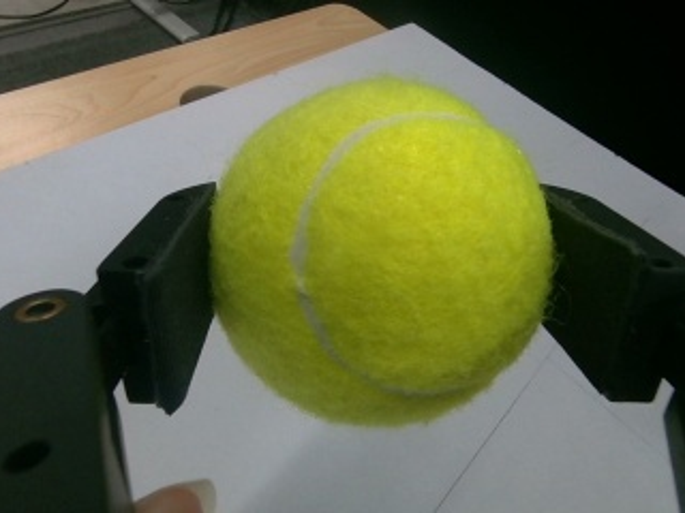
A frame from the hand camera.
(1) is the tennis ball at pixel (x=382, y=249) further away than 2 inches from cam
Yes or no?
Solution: yes
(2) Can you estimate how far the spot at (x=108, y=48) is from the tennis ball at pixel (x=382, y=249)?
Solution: approximately 70.2 inches
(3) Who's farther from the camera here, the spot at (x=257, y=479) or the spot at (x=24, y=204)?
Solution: the spot at (x=24, y=204)
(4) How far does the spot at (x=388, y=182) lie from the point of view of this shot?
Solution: approximately 3.1 inches
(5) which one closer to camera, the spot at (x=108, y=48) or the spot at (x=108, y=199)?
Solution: the spot at (x=108, y=199)
